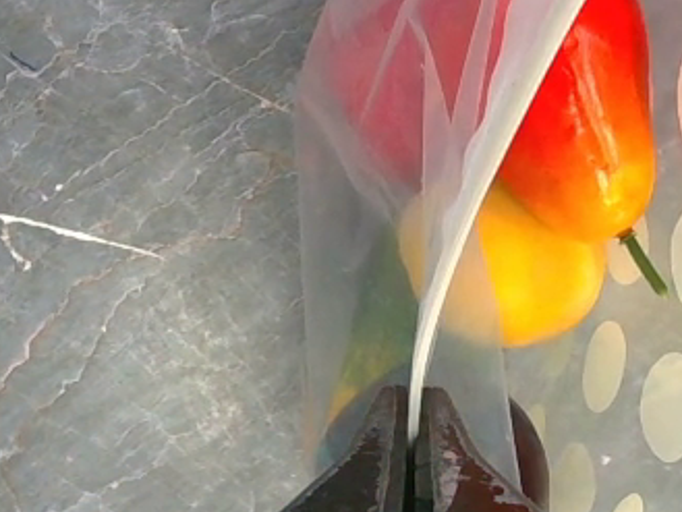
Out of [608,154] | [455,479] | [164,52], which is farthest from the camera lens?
[164,52]

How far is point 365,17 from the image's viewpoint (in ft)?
1.064

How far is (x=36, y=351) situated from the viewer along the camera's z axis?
347mm

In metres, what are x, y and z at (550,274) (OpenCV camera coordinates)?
(0.063, 0.006, 0.239)

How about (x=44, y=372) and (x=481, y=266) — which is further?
(x=44, y=372)

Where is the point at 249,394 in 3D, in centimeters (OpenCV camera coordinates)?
(-3.9, 6.0, 35.3)

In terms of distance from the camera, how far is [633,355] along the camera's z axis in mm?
354

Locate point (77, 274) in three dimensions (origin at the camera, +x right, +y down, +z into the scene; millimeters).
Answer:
(-107, 8, 343)

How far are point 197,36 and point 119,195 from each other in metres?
0.071

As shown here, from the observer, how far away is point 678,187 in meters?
0.345

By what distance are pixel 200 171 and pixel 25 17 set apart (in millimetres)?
86

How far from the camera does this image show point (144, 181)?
1.112 feet

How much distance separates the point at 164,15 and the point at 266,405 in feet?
0.541

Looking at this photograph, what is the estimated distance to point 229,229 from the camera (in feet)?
1.125

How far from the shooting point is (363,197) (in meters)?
0.341

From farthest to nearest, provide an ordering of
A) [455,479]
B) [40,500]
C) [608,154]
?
[40,500], [608,154], [455,479]

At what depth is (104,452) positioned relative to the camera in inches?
13.93

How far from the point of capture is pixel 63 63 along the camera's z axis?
0.332 meters

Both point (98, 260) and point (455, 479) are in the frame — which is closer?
point (455, 479)

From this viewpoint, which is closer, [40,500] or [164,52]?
[164,52]

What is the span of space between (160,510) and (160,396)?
5.2 cm

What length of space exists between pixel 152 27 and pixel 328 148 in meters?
0.083

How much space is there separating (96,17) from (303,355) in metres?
0.158
